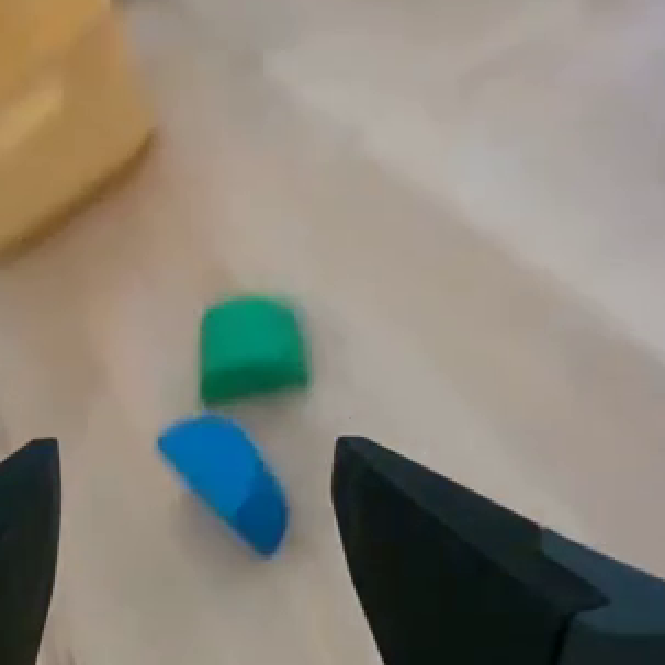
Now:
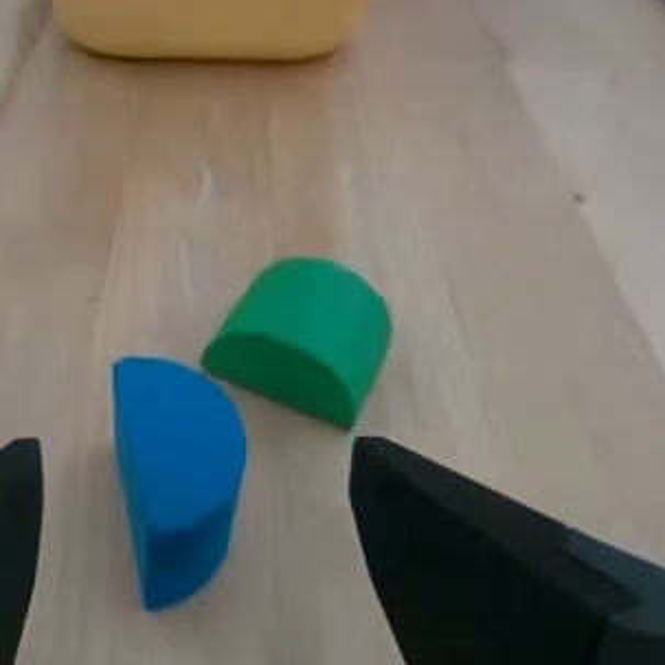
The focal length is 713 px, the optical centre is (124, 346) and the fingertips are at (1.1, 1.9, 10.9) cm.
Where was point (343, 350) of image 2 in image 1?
[274, 343]
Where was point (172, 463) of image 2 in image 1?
[221, 475]
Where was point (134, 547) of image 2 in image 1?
[235, 531]
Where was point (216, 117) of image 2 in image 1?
[110, 237]
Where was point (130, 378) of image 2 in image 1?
[171, 445]
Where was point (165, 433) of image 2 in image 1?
[208, 462]
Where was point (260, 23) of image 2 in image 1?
[92, 162]
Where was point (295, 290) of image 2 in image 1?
[226, 327]
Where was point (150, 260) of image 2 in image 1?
[133, 357]
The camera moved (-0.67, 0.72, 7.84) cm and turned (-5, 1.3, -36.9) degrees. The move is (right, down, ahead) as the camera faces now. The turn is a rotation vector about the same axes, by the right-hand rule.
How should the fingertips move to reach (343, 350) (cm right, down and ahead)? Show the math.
Match in image 1: (274, 343)
Lens distortion: small
Corrected for the turn = (274, 343) rotated by (5, -1.3, 36.9) degrees = (249, 370)
Disparity in x = 249 - 343 = -94 px
Pixels from centre = 249 - 124 = 125 px
Depth = (focal length × move right - pixels from centre × move ahead) / disparity = (713 × (-0.67) - 125 × 7.84) / (-94) = (-477.71 - 980) / (-94) = -1457.71 / (-94) = 15.5 cm
Right of the camera = (x - centre x) × depth / focal length = (343 - 124) × 15.5 / 713 = 4.8 cm
Down from the camera = (y - centre y) × depth / focal length = (350 - 346) × 15.5 / 713 = 0.1 cm
Offset = (right, down, depth) - fingertips = (4.8, 0.1, 15.5) - (1.1, 1.9, 10.9) = (3.7, -1.8, 4.6) cm
Is that point where the fingertips would close? no
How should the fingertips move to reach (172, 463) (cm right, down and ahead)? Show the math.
Match in image 1: (221, 475)
Lens distortion: small
Corrected for the turn = (221, 475) rotated by (5, -1.3, 36.9) degrees = (128, 442)
Disparity in x = 128 - 172 = -44 px
Pixels from centre = 128 - 124 = 4 px
Depth = (focal length × move right - pixels from centre × move ahead) / disparity = (713 × (-0.67) - 4 × 7.84) / (-44) = (-477.71 - 31.36) / (-44) = -509.07 / (-44) = 11.6 cm
Right of the camera = (x - centre x) × depth / focal length = (172 - 124) × 11.6 / 713 = 0.8 cm
Down from the camera = (y - centre y) × depth / focal length = (463 - 346) × 11.6 / 713 = 1.9 cm
Offset = (right, down, depth) - fingertips = (0.8, 1.9, 11.6) - (1.1, 1.9, 10.9) = (-0.3, 0.0, 0.7) cm
Is that point where the fingertips would close? maybe
